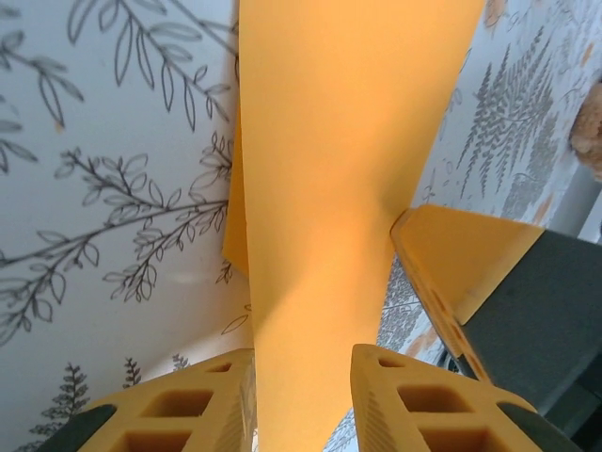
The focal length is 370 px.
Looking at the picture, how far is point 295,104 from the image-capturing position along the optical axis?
0.090 metres

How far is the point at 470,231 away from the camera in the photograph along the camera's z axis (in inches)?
4.49

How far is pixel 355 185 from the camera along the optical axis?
121mm

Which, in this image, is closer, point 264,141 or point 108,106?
point 108,106

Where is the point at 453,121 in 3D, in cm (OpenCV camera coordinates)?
(6.9, -4.6, 16.2)

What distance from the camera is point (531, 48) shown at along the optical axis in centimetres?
19.8

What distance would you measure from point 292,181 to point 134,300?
0.157ft

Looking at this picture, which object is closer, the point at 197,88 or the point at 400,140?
the point at 197,88

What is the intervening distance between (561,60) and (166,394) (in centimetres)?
30.8

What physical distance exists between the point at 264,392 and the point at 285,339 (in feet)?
0.068

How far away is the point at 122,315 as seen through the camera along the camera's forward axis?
79mm

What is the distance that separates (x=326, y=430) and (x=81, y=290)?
0.166m

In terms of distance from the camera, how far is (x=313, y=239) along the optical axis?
0.380 feet

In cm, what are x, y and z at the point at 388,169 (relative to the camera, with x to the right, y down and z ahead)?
(3.3, -2.0, 13.3)

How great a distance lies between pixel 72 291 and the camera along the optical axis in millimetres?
69

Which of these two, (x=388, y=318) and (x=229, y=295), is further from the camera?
(x=388, y=318)

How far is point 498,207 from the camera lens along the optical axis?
27.9 cm
